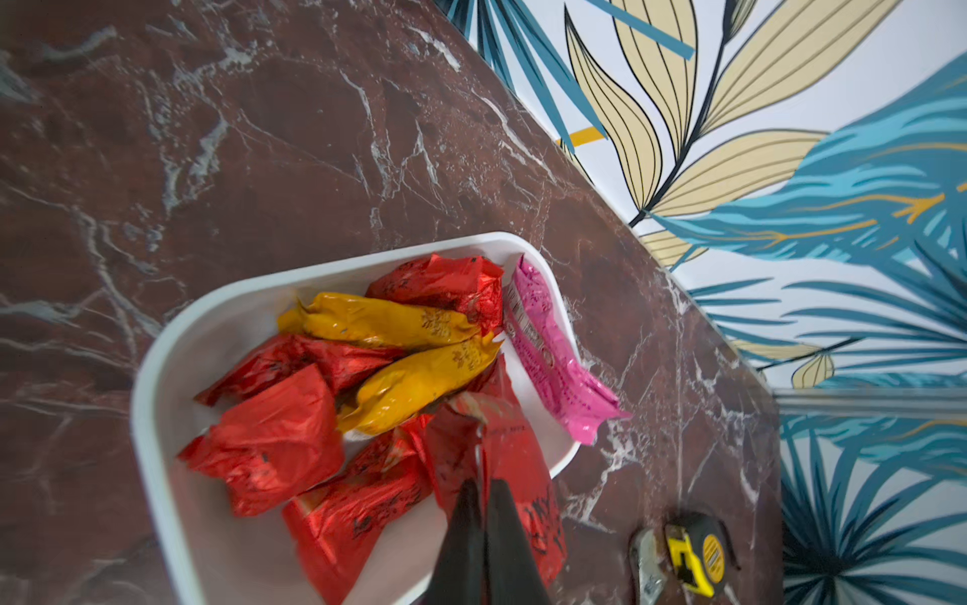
**Question:** In a 1x2 grid whose cells are indexed by increasing x, which cell contains the red tea bag at 273,446, column 0 or column 1? Format: JSON
**Answer:** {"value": "column 0"}

**Question:** In a vertically flipped version of this photo, is the red tea bag at 273,446 on the left or right? Format: JSON
**Answer:** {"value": "left"}

